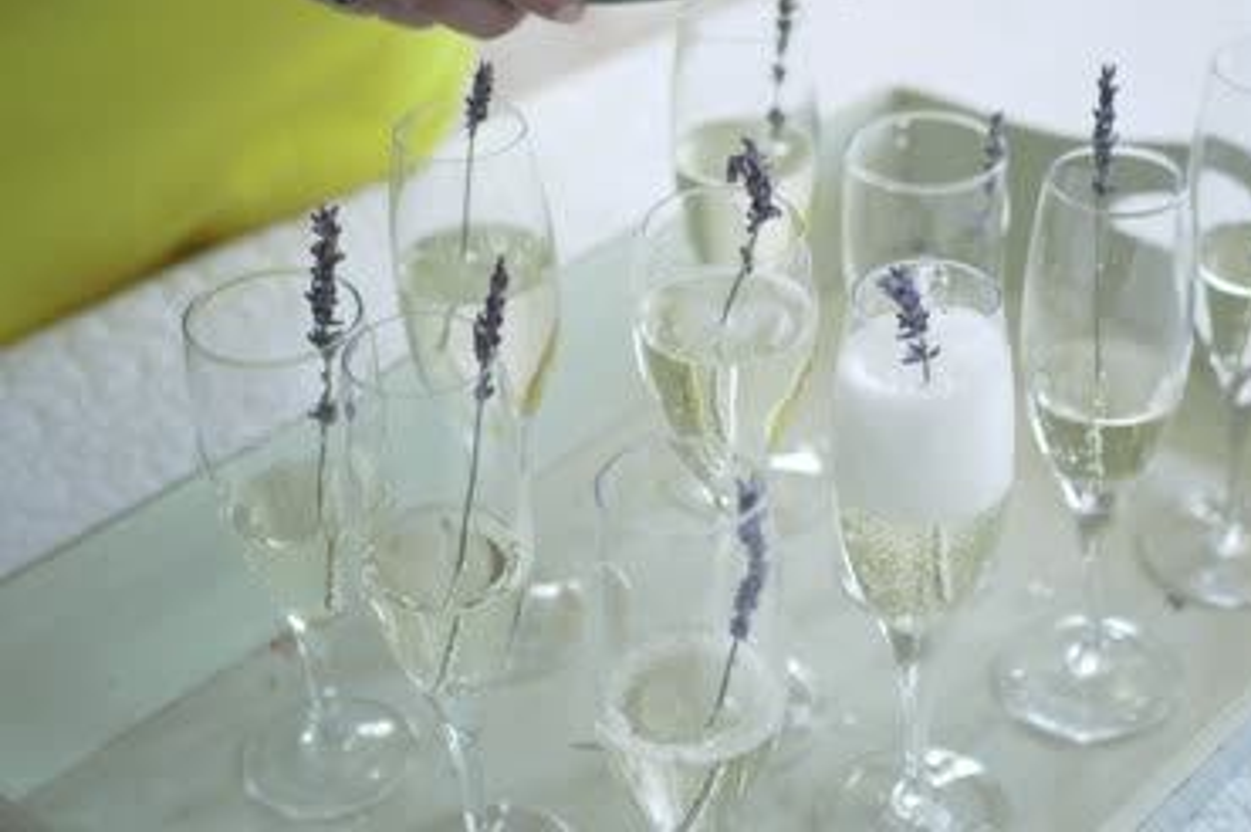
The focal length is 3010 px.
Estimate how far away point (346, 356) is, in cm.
94.4
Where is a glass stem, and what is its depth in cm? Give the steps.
Position in the image: (1093, 576)
Edges: (1090, 674), (1093, 488)
Size in pixels = √((1093 − 1090)² + (674 − 488)²) = 186 px
Real size ≈ 6.5 cm
Distance from the camera = focal length × real size ÷ size in pixels = 3010 × 6.5 ÷ 186 = 105.2 cm
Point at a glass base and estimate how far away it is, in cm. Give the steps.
Position in the image: (1087, 681)
Edges: (995, 678), (1178, 684)
Size in pixels = √((1178 − 995)² + (684 − 678)²) = 183 px
Real size ≈ 6.4 cm
Distance from the camera = focal length × real size ÷ size in pixels = 3010 × 6.4 ÷ 183 = 105.3 cm
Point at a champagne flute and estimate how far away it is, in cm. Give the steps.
Position in the image: (1103, 424)
Edges: (1083, 742), (1124, 147)
Size in pixels = √((1124 − 1083)² + (742 − 147)²) = 596 px
Real size ≈ 20.3 cm
Distance from the camera = focal length × real size ÷ size in pixels = 3010 × 20.3 ÷ 596 = 102.5 cm
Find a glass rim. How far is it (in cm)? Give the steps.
Position in the image: (272, 360)
Edges: (184, 326), (363, 312)
Size in pixels = √((363 − 184)² + (326 − 312)²) = 180 px
Real size ≈ 5.9 cm
Distance from the camera = focal length × real size ÷ size in pixels = 3010 × 5.9 ÷ 180 = 98.7 cm
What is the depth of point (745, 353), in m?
1.042
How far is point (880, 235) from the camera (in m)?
1.093
